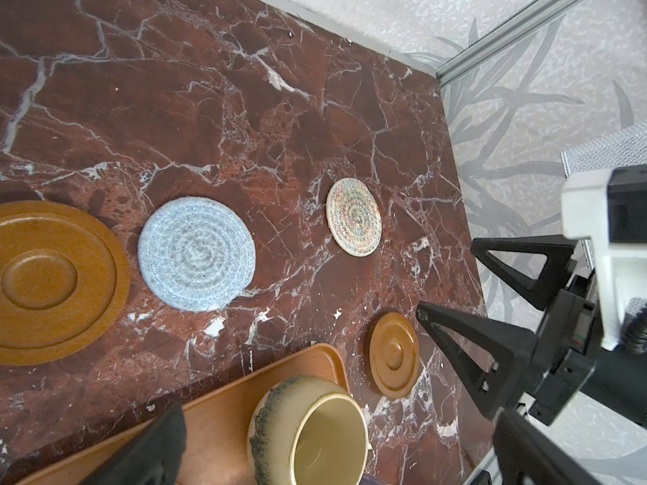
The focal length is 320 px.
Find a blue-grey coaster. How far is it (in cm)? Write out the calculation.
Pixel: (195, 249)
Opposite edges: (153, 293), (237, 215)
Span in pixels = √((237 - 153)² + (293 - 215)²) = 115 px
True span ≈ 10.5 cm
Distance from the camera = focal length × true span / span in pixels = 320 × 10.5 / 115 = 29.2 cm
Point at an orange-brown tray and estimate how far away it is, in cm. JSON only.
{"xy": [214, 473], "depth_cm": 28.9}
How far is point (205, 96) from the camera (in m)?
0.347
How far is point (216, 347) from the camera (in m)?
0.312
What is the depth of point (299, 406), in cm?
26.6
